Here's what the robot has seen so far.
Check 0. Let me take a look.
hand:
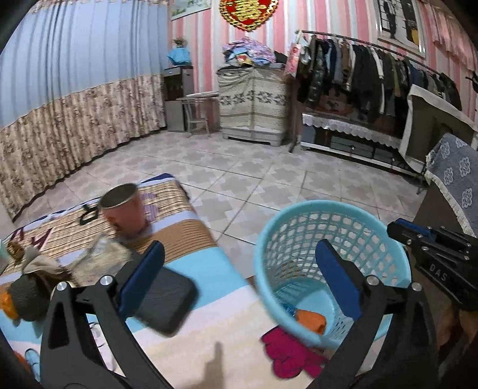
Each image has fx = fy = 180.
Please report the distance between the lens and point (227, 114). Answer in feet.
Around 6.6 feet.
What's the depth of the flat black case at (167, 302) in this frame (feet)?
Around 0.5 feet.
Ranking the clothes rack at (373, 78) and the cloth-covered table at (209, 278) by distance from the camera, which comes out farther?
The clothes rack.
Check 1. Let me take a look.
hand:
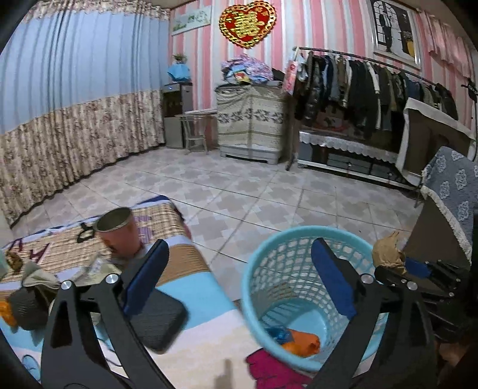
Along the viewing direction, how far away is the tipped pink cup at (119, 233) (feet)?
Around 0.8 feet.
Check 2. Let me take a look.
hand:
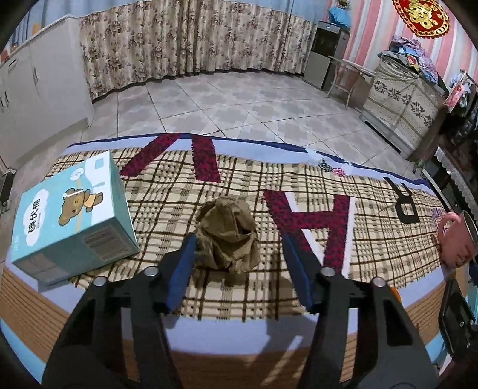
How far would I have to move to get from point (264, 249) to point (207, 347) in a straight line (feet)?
Around 0.3 feet.
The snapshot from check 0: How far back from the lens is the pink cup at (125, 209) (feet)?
Around 0.8 feet.
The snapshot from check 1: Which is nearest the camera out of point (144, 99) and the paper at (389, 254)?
The paper at (389, 254).
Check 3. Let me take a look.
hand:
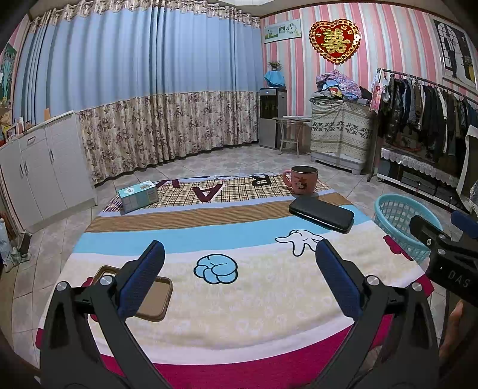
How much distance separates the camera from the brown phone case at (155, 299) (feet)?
Around 0.7 feet.
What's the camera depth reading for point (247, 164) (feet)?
Around 7.4 feet.
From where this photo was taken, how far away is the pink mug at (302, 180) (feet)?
Around 1.5 feet.
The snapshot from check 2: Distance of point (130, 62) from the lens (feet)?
Around 4.0 feet.
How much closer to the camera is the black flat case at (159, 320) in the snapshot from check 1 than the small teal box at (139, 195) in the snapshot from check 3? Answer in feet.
0.9 feet.
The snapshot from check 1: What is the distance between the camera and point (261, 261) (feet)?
Around 0.9 feet.
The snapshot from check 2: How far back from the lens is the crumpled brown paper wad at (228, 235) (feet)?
Around 0.3 feet.
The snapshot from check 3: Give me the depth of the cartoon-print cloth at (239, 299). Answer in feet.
Around 0.7 feet.
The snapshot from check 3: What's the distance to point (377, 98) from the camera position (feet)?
Around 4.5 feet.
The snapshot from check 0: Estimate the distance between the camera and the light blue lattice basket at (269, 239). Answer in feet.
Around 0.8 feet.
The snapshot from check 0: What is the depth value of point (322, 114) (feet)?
Around 5.8 feet.
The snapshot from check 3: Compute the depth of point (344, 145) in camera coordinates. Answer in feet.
Around 6.3 feet.
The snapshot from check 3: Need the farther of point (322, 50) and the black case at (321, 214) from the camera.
Point (322, 50).
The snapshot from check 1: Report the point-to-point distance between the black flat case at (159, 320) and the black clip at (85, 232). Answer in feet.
Around 1.0 feet.
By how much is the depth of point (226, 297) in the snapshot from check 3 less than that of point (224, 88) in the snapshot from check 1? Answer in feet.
5.3 feet.
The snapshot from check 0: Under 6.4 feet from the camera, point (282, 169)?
Yes.
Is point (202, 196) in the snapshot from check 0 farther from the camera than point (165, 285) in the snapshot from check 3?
Yes.
